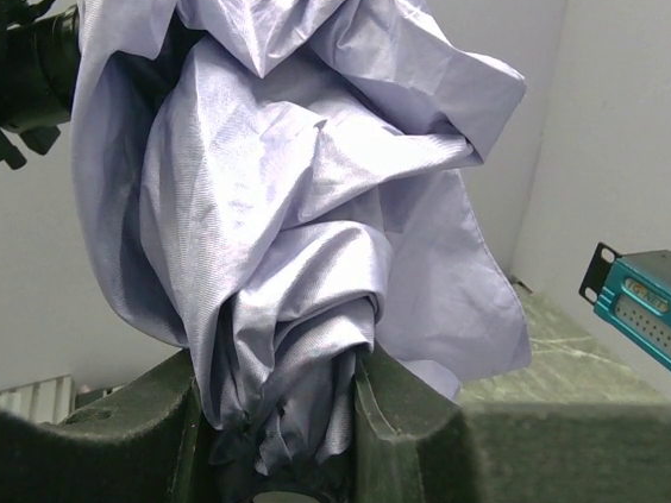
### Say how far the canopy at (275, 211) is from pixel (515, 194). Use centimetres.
77.5

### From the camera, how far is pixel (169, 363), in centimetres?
10.0

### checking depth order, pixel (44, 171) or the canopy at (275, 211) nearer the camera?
canopy at (275, 211)

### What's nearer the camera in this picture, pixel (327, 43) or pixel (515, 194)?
pixel (327, 43)

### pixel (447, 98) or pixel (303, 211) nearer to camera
pixel (303, 211)

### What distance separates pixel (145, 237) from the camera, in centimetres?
10.5

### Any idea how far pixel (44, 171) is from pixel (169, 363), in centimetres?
53.8

